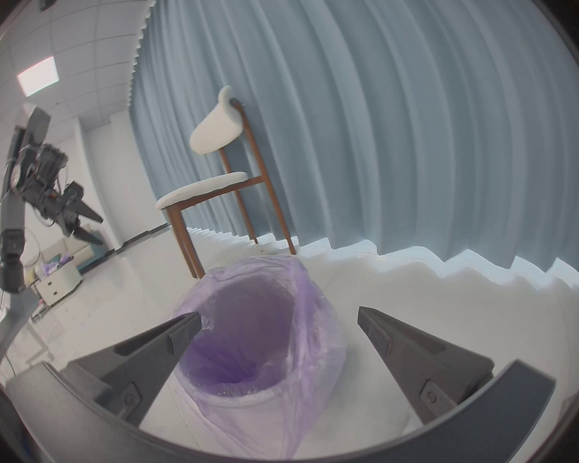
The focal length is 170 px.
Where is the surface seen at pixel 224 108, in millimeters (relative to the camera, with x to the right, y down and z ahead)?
(-220, -421, 484)

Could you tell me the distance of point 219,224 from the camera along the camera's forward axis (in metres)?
1.300

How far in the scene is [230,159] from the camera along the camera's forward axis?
2.837 ft

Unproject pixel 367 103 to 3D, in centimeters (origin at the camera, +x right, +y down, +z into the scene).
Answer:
(23.0, -36.8, 40.1)

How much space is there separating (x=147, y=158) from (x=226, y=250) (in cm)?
253.2

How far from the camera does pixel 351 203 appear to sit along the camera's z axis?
0.631 metres

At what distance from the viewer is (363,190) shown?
0.599m

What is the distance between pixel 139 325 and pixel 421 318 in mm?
893

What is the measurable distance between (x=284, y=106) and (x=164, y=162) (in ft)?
5.867

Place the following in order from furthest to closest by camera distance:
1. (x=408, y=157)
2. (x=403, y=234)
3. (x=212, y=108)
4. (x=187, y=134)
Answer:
(x=187, y=134) > (x=212, y=108) > (x=403, y=234) > (x=408, y=157)

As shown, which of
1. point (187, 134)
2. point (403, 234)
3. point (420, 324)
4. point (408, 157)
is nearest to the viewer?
point (420, 324)

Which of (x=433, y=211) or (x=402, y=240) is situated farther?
(x=402, y=240)

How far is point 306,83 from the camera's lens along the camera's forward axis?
1.532 feet

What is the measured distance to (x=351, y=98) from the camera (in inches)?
17.02

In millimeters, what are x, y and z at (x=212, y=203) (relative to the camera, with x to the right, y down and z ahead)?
(-586, -216, 1216)

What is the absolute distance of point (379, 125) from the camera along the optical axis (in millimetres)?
415

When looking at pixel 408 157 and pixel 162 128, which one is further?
pixel 162 128

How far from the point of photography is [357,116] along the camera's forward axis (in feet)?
1.469

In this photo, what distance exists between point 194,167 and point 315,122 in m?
1.031

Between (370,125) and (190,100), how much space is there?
3.620 ft

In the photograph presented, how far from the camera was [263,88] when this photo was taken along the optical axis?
1.762 feet

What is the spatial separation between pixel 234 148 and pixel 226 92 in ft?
1.222
